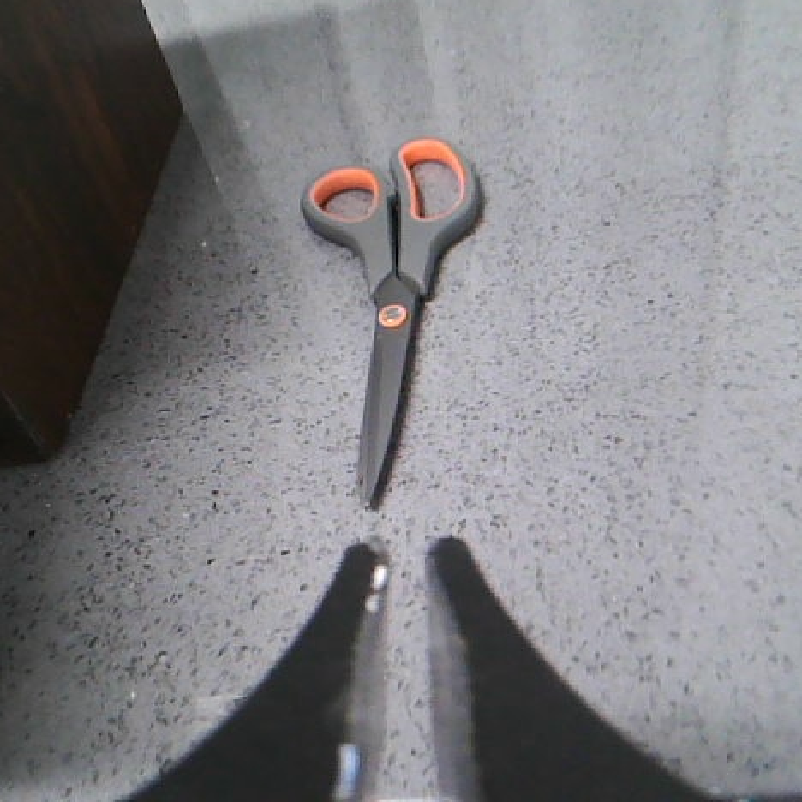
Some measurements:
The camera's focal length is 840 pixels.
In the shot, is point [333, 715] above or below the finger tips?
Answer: below
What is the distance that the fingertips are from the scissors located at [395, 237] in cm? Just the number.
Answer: 25.1
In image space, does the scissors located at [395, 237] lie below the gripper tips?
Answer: no
